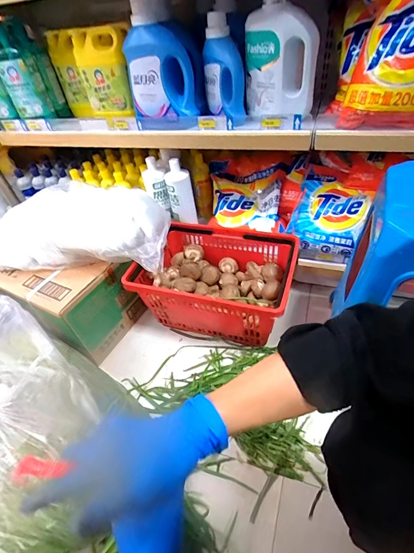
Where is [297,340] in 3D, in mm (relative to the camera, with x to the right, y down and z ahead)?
(102, 72, 336)

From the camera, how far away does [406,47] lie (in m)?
0.575

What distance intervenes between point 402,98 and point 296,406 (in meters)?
0.649

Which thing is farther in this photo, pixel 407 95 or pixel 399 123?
pixel 399 123

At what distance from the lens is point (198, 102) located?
2.740ft

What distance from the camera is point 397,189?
0.505 metres

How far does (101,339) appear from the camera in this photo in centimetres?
86.0

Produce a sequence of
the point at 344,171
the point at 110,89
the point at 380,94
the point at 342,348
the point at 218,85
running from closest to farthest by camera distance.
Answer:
1. the point at 342,348
2. the point at 380,94
3. the point at 218,85
4. the point at 110,89
5. the point at 344,171

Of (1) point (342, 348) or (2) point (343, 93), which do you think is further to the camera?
(2) point (343, 93)

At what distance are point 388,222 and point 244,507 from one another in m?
0.581

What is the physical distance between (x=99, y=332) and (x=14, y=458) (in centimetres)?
38.9

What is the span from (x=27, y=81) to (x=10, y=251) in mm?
492

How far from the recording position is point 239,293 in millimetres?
871

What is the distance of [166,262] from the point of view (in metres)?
1.018

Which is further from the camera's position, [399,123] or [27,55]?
[27,55]

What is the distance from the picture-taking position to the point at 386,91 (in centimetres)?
61.2

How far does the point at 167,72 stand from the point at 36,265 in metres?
0.592

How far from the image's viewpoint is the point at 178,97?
30.42 inches

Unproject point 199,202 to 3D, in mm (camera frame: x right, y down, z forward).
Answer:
(-27, -261, 1071)

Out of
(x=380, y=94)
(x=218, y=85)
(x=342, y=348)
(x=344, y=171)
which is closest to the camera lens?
(x=342, y=348)

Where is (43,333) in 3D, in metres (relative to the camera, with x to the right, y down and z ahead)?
(-0.368, 0.129, 0.688)

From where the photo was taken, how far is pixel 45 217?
0.837 m

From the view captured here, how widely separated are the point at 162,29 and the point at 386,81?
50.4cm
